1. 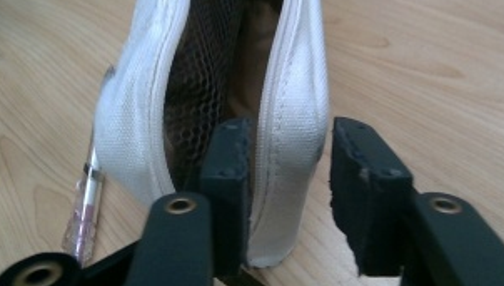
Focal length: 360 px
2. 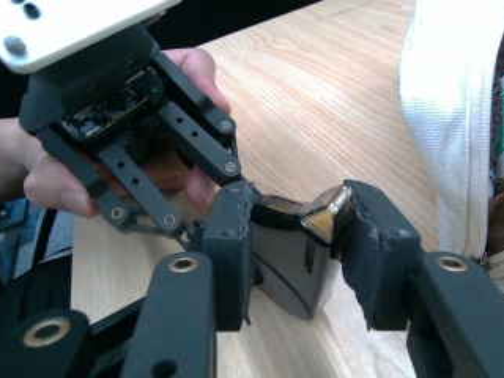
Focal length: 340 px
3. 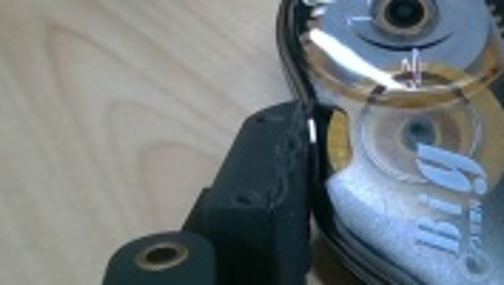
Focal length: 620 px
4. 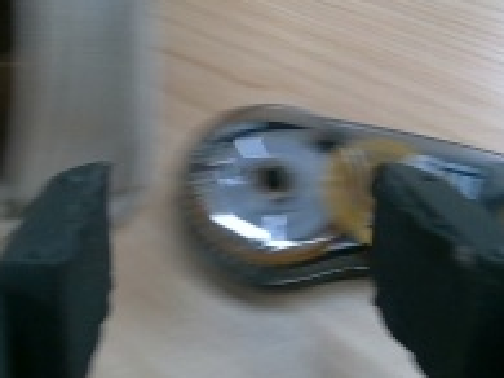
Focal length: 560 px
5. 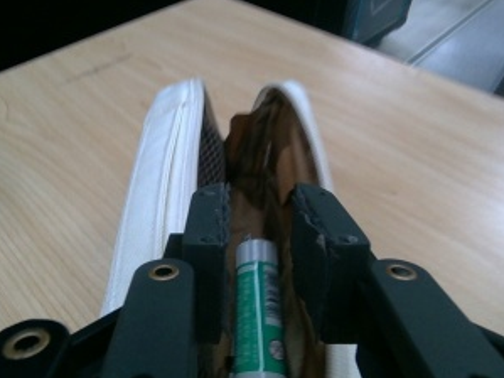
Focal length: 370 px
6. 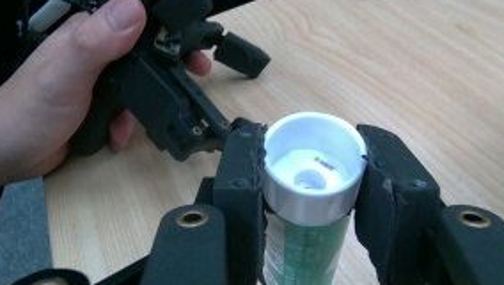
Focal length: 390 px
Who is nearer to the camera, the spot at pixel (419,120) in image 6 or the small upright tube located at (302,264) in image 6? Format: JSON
{"value": "small upright tube located at (302,264) in image 6"}

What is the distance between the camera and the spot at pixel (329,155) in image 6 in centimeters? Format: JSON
{"value_cm": 10.0}

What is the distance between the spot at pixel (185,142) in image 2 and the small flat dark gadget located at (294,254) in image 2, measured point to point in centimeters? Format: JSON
{"value_cm": 9.1}

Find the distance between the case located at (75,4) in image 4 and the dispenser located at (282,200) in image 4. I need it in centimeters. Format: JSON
{"value_cm": 7.6}

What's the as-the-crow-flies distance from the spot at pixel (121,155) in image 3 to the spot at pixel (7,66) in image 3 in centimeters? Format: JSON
{"value_cm": 4.2}

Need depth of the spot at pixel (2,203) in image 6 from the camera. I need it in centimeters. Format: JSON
{"value_cm": 116.8}

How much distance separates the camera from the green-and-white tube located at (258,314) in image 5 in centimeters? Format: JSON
{"value_cm": 18.0}

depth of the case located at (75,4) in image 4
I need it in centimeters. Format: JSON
{"value_cm": 9.2}

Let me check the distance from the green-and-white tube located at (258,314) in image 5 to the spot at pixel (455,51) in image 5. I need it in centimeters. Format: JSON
{"value_cm": 202.3}

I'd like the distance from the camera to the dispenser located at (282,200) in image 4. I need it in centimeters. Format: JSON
{"value_cm": 14.8}

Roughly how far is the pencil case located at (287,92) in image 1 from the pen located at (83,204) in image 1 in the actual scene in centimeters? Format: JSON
{"value_cm": 16.3}

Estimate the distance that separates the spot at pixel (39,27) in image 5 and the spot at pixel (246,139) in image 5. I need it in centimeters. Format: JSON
{"value_cm": 88.1}

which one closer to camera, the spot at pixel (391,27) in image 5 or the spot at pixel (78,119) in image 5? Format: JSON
{"value": "spot at pixel (78,119) in image 5"}

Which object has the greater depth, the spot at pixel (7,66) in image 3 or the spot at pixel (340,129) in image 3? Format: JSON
{"value": "spot at pixel (7,66) in image 3"}

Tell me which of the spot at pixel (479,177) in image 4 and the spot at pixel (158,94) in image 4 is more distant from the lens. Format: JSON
{"value": "spot at pixel (158,94) in image 4"}

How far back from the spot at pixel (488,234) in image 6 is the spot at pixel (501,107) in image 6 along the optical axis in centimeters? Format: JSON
{"value_cm": 18.6}

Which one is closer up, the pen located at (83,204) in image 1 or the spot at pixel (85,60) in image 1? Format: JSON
{"value": "pen located at (83,204) in image 1"}

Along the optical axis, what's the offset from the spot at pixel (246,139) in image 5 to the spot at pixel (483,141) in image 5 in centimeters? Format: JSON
{"value_cm": 8.7}

